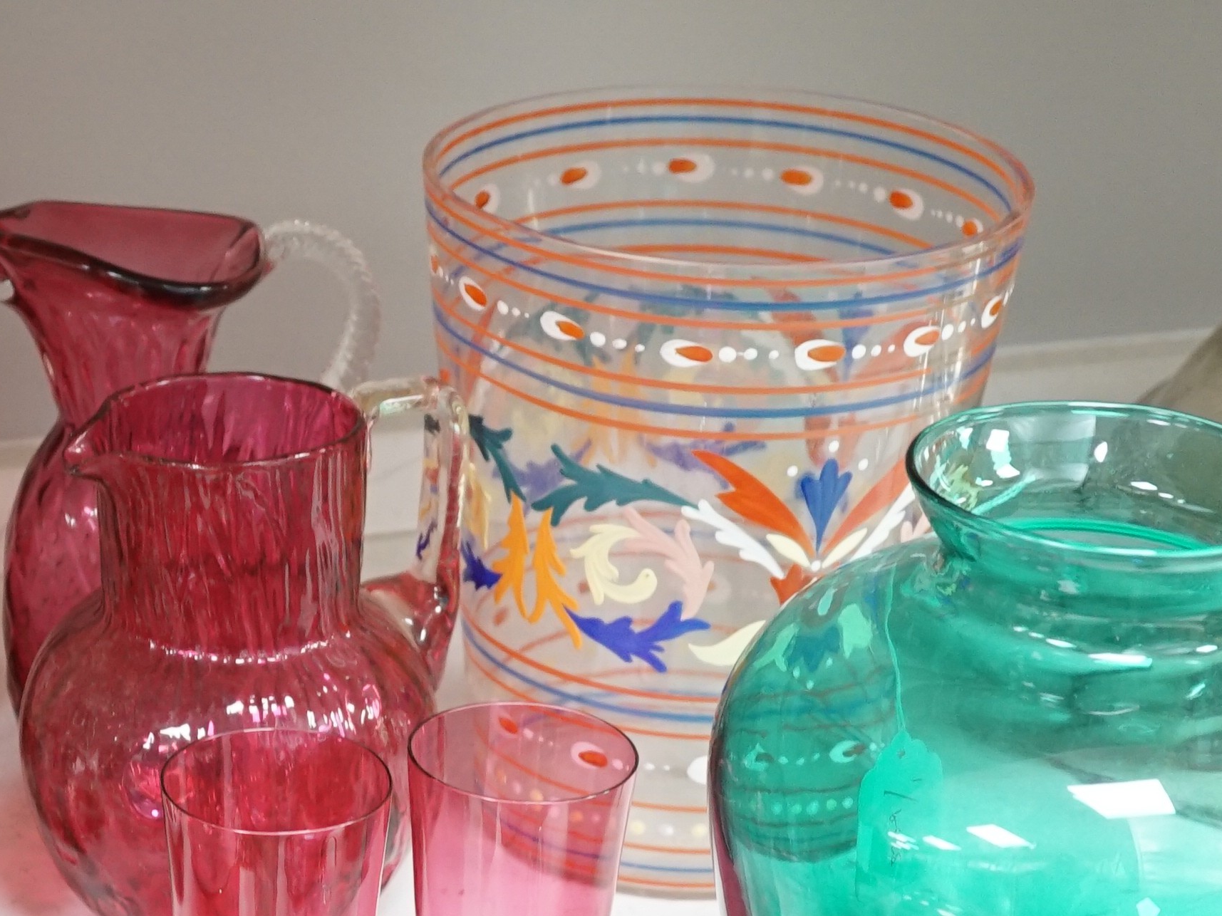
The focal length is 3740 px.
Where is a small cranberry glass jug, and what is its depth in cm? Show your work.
Position in the image: (231, 612)
Edges: (63, 875), (365, 387)
Size in pixels = sqrt((365 - 63)**2 + (875 - 387)**2) = 574 px
Physical size ~ 17.8 cm
Depth = focal length * physical size / size in pixels = 3740 * 17.8 / 574 = 116.0 cm
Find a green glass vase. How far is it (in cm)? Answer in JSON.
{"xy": [1067, 850], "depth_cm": 98.2}
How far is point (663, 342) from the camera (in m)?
1.15
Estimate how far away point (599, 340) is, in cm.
116.6
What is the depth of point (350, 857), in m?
1.08
